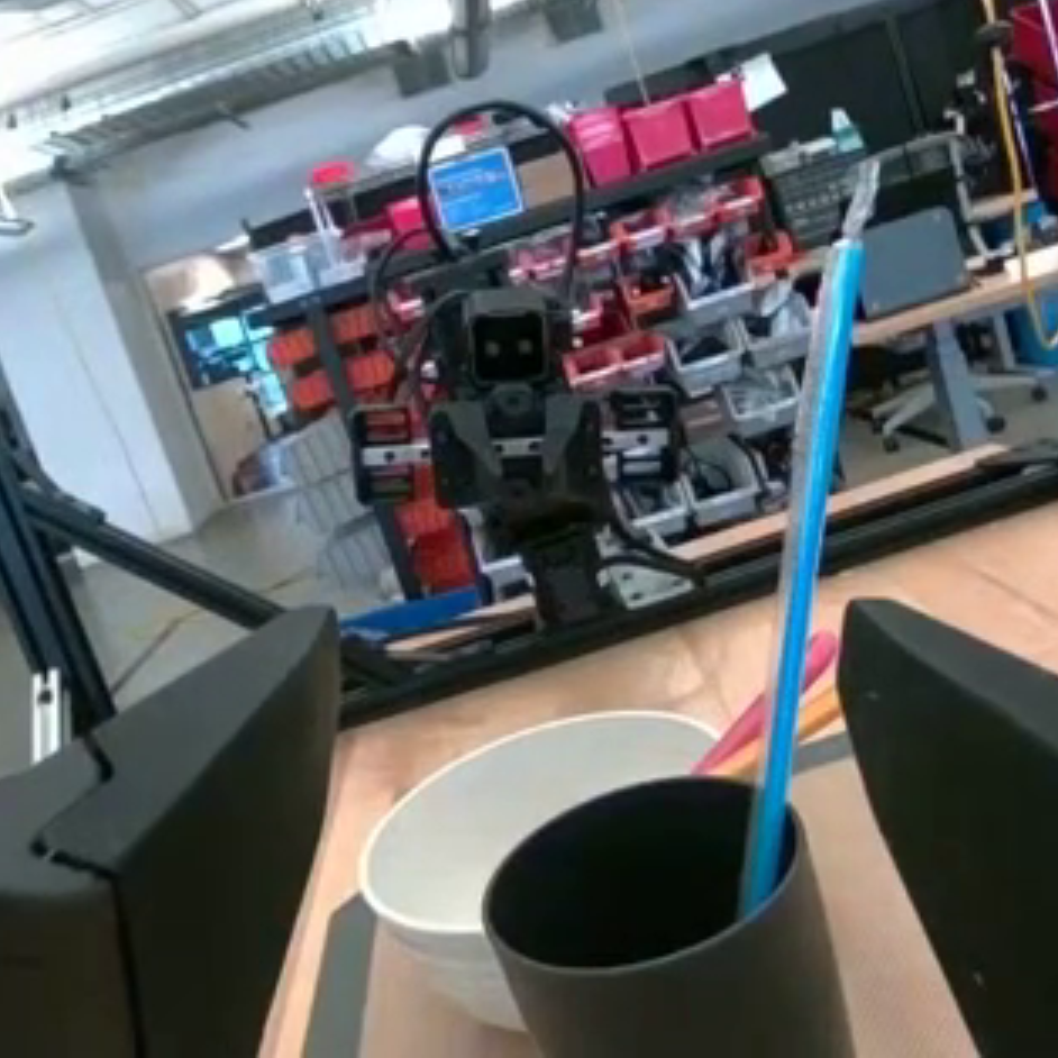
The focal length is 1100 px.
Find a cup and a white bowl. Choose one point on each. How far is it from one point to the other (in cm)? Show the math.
Cup: at (651, 975), depth ≈ 21.8 cm
White bowl: at (547, 769), depth ≈ 47.8 cm
Gap in the image plane ≈ 3.3 cm
Depth gap = 47.8 − 21.8 = 26.0 cm
Distance = √(gap in the image plane² + depth gap²) = √(3.3² + 26.0²) = 26.2 cm
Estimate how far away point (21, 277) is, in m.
5.344
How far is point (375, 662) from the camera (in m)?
0.779
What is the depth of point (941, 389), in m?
2.679
